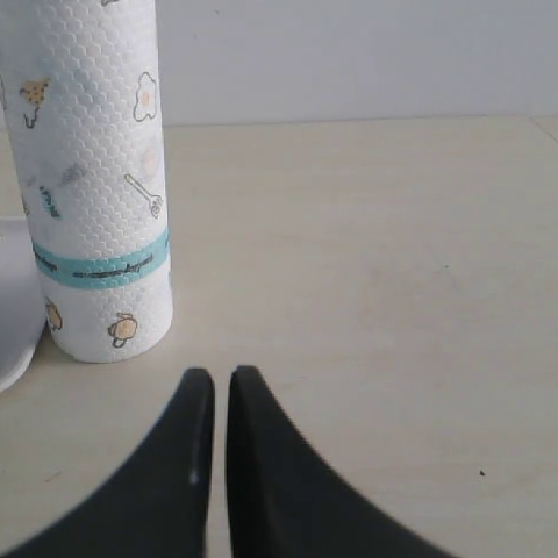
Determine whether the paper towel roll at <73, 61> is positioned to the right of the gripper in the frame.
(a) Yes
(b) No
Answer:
b
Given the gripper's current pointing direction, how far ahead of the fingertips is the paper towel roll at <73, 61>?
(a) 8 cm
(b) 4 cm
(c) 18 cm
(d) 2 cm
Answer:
c
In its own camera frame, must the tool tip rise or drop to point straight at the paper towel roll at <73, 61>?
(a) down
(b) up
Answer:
b
